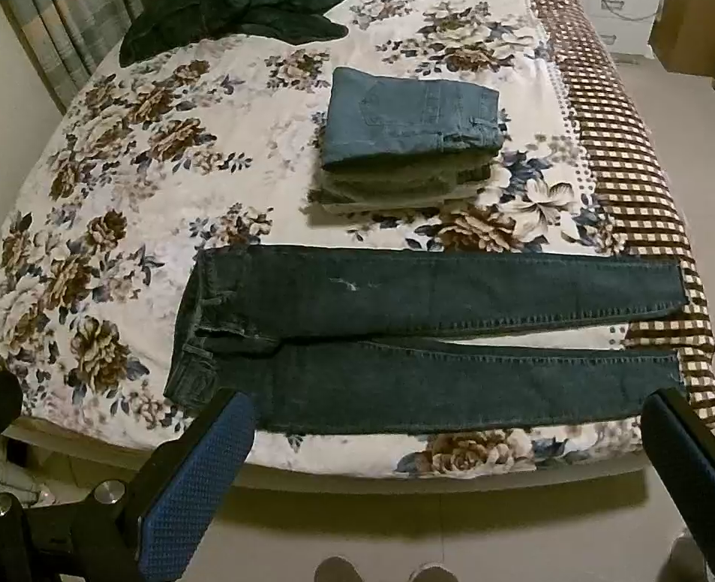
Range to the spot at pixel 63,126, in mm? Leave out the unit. 1209
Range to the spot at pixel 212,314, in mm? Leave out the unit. 794
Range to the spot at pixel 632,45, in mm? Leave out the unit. 1516
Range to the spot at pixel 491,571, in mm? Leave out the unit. 889
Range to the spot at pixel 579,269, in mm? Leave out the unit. 688
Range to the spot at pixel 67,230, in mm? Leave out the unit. 982
